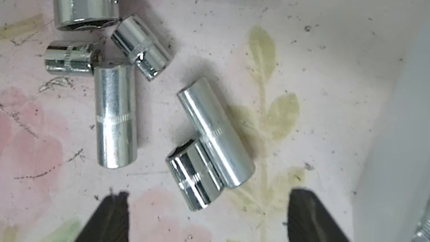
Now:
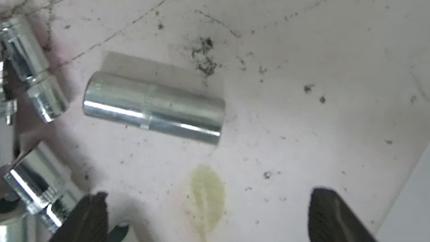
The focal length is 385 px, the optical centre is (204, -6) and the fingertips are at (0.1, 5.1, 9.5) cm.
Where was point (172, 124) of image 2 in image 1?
out of view
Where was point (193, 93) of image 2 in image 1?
out of view
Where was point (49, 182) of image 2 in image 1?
[142, 38]
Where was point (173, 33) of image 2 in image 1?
out of view
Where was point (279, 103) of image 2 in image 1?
out of view
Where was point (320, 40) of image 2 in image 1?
out of view
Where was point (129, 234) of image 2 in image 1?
[201, 81]
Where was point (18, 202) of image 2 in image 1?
[122, 59]
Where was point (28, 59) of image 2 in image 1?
out of view
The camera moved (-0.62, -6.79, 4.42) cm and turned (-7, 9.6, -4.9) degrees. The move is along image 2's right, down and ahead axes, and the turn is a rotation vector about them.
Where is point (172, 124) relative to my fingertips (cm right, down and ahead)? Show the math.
Match in image 1: out of view, so can't triangulate
Depth ≈ 13.4 cm
Right of the camera ≈ -1.1 cm
Down from the camera ≈ 4.2 cm
From the fingertips = (right, down, depth) − fingertips = (-1.1, 4.2, 13.4) − (0.1, 5.1, 9.5) = (-1.2, -0.9, 3.9) cm
Between the fingers? no
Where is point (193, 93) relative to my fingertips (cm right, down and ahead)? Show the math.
Match in image 1: out of view, so can't triangulate
Depth ≈ 14.0 cm
Right of the camera ≈ -0.4 cm
Down from the camera ≈ 3.4 cm
From the fingertips = (right, down, depth) − fingertips = (-0.4, 3.4, 14.0) − (0.1, 5.1, 9.5) = (-0.5, -1.7, 4.5) cm
Between the fingers? no
